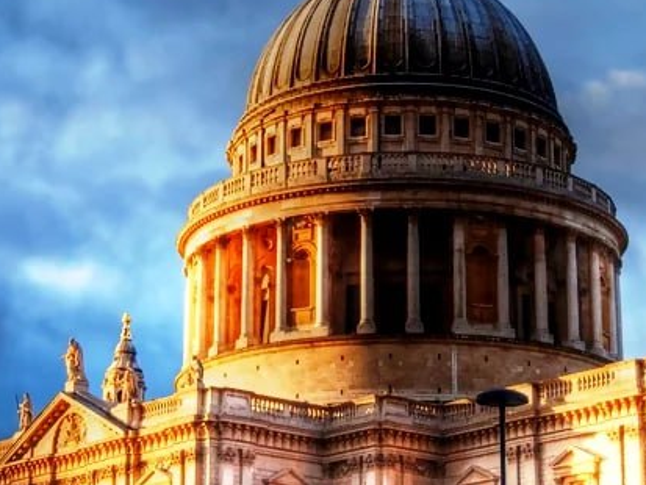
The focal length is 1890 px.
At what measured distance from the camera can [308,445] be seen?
252 feet

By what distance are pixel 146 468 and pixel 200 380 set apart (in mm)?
4330

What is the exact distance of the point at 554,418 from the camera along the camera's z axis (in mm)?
71742

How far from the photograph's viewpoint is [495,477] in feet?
242

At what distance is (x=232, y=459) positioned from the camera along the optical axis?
74187mm

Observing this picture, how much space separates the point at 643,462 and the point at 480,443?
323 inches

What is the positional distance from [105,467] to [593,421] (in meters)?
21.4

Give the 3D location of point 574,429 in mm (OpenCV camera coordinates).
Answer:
(9489, 7046, 70985)

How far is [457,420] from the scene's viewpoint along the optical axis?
250 ft

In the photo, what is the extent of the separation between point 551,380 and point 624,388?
17.0ft

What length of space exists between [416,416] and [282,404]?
5549 mm

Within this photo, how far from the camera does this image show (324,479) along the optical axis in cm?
7696

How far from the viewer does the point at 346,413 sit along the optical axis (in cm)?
7776

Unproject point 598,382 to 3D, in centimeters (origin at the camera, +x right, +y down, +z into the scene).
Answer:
(1040, 529, 7116)

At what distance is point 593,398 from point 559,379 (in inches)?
110

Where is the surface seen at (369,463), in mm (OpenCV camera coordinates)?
(1865, 8798, 74944)

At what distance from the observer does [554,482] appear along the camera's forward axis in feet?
235

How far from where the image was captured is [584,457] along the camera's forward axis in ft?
231
